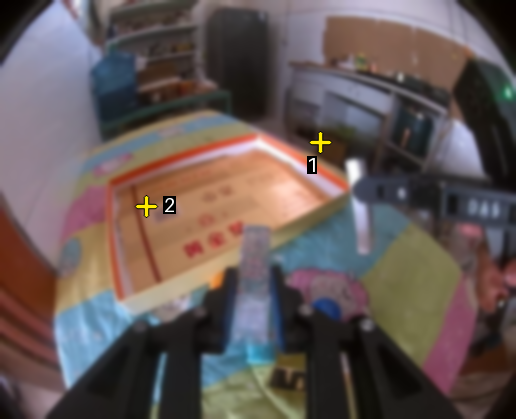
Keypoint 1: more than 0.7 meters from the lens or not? yes
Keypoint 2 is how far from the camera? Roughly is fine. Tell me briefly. Roughly 0.25 meters.
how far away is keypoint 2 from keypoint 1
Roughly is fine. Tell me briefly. I'd say 1.42 meters.
